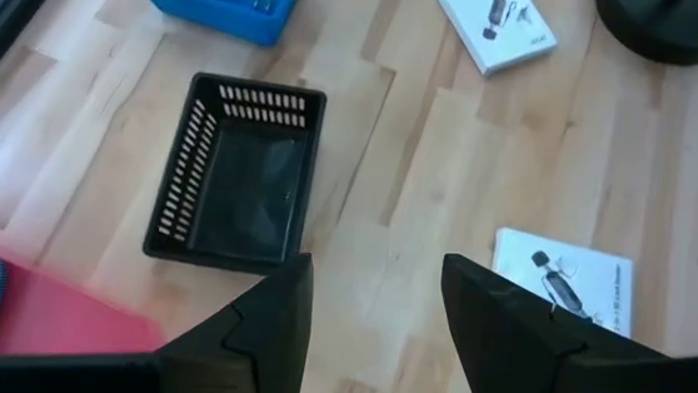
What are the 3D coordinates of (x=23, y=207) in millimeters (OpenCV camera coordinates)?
(-282, 9, 343)

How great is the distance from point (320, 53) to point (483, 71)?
16.4 centimetres

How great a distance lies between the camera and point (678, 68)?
16.99 inches

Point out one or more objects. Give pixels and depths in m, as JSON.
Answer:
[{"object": "black basket", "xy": [237, 177], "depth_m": 0.361}]

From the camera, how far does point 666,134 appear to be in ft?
1.338

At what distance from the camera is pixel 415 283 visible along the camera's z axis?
1.141ft

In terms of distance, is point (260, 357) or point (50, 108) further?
point (50, 108)

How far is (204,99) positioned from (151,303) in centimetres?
17.5

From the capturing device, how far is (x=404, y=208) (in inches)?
14.44

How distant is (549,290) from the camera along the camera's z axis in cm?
34.3

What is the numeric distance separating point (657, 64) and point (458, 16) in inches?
8.66

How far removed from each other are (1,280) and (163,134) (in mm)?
173

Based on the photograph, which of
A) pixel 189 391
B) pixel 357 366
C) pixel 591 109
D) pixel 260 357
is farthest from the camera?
pixel 591 109

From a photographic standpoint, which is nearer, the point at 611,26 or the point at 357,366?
the point at 357,366

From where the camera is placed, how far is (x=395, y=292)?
345mm

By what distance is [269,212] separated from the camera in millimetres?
354

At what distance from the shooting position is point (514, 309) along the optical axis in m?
0.072

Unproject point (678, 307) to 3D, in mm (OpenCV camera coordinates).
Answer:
(291, 98, 358)
